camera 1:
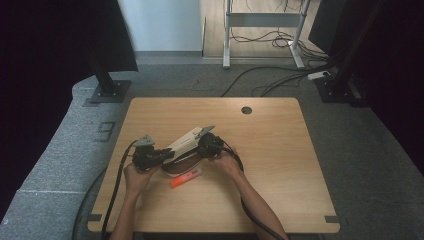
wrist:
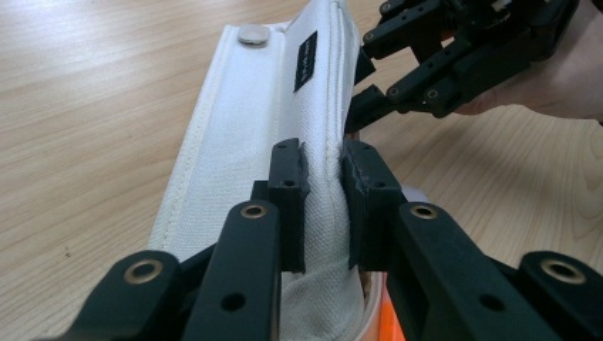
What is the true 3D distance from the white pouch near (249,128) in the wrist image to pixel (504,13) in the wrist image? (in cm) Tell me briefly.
It comes to 15.3 cm.
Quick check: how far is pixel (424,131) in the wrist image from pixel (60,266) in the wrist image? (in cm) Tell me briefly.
Best guess: 26.4 cm.
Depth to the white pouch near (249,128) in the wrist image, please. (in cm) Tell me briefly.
Estimated at 20.8 cm.
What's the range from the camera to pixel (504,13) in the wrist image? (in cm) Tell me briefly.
Roughly 14.5 cm from the viewpoint.
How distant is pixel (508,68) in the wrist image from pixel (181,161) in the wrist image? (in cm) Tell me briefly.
approx 18.8 cm
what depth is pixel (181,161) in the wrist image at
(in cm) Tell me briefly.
Around 19.0 cm.
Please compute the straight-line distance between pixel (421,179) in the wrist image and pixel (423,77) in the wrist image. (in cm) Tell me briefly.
Looks like 8.7 cm.
